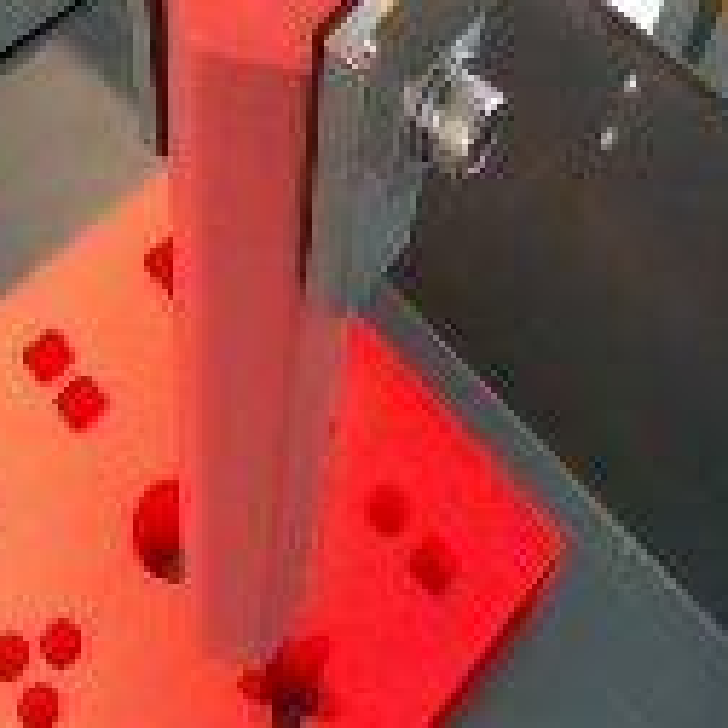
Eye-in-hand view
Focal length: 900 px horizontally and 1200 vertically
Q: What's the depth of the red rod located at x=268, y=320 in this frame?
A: Depth: 5.6 inches.
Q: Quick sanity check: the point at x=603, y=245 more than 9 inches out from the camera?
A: Yes
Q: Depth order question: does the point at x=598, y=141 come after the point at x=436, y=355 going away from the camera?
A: No
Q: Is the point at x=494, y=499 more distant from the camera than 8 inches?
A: Yes
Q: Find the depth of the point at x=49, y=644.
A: I'd say 12.9 inches.
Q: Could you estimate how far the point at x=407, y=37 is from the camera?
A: Looks like 4.4 inches.
